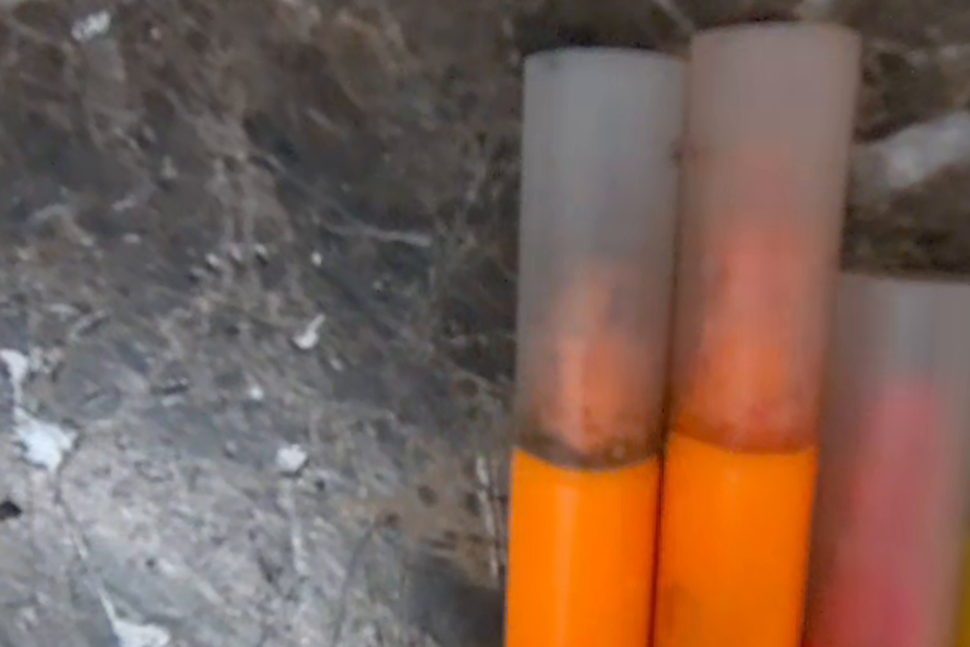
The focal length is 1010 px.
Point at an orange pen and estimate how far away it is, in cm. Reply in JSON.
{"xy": [777, 78], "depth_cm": 8.9}
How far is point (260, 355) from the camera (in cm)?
11.1
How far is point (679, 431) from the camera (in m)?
0.10
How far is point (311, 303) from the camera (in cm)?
10.9
